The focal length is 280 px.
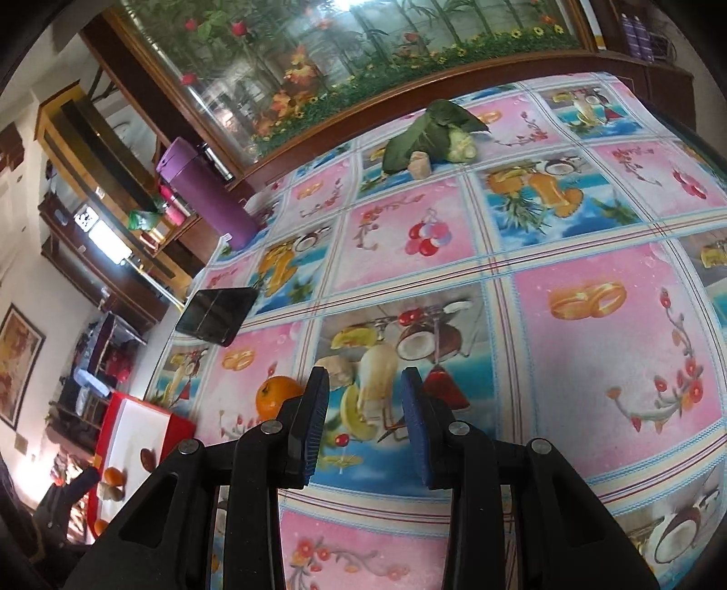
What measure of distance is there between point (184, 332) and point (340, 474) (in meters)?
0.320

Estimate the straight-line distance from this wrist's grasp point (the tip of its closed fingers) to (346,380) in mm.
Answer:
45

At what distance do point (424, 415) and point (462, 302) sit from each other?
0.101 meters

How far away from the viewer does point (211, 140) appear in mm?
1082

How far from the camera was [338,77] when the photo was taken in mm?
909

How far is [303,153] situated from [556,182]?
1.175 metres

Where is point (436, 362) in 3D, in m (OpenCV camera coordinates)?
(0.043, 0.034, 0.154)

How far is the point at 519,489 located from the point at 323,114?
1.311 metres

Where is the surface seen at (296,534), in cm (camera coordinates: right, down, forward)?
(-3.9, 14.0, 12.2)

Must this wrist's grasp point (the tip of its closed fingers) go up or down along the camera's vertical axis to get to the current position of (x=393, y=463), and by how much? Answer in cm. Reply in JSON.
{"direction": "down", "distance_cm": 4.8}

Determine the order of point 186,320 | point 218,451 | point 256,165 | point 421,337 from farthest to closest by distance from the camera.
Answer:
point 256,165, point 186,320, point 421,337, point 218,451

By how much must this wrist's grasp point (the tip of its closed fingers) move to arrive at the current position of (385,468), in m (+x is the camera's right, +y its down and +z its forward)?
(0.012, 0.052, 0.001)

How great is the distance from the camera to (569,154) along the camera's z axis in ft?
0.635

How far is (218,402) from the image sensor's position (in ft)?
0.754

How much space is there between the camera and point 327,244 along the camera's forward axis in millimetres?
294

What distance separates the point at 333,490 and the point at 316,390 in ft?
0.270

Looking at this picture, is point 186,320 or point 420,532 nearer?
point 420,532

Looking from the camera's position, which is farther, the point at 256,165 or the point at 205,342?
the point at 256,165

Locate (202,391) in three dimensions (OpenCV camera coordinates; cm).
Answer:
(-17.1, 9.5, 25.6)

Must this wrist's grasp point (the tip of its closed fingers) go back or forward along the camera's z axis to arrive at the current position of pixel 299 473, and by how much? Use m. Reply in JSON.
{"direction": "back", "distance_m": 0.066}

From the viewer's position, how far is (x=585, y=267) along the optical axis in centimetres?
13.3

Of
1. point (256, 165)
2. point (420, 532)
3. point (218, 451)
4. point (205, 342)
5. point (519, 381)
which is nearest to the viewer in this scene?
point (218, 451)

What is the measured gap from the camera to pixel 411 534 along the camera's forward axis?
3.93 inches

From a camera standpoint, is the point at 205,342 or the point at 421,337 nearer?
the point at 421,337

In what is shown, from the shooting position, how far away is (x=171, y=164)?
1.021ft

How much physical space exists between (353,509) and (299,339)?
141 mm

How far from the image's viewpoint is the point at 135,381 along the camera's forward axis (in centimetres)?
245.8
